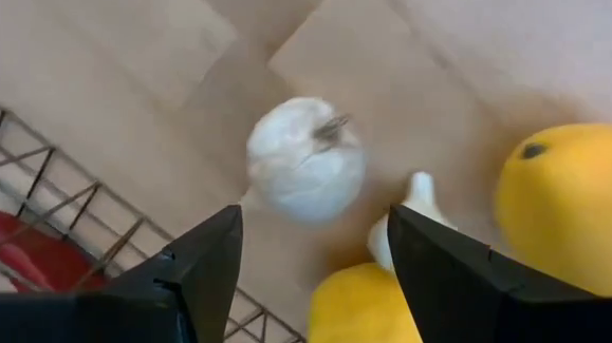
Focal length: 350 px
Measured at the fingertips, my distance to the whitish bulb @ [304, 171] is 0.017 metres.
